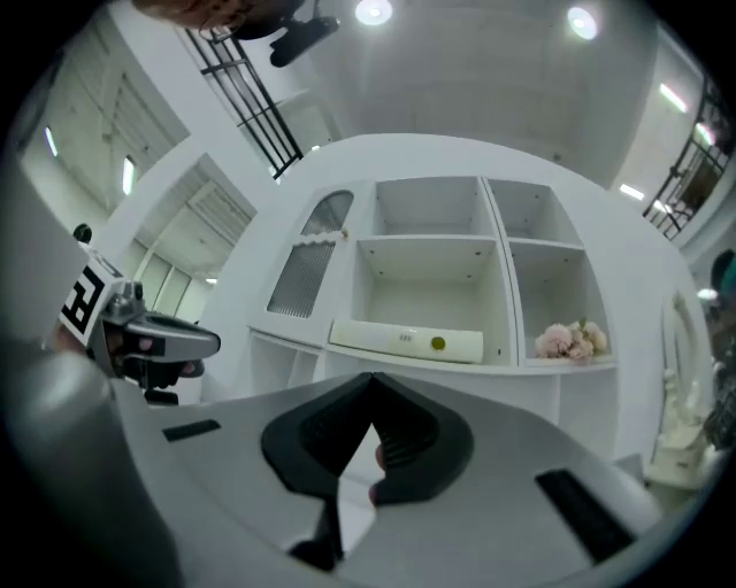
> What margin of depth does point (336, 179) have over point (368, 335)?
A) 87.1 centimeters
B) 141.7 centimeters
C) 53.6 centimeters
A
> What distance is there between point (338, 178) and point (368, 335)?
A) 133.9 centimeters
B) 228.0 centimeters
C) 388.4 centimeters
A
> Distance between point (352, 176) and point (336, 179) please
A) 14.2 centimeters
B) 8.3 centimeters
A
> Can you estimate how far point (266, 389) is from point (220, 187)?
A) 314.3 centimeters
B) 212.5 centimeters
B
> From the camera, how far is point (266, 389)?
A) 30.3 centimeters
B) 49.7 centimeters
B
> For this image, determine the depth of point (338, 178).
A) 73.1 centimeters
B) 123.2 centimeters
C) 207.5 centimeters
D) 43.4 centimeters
B
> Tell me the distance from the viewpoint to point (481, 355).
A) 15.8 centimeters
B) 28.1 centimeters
B
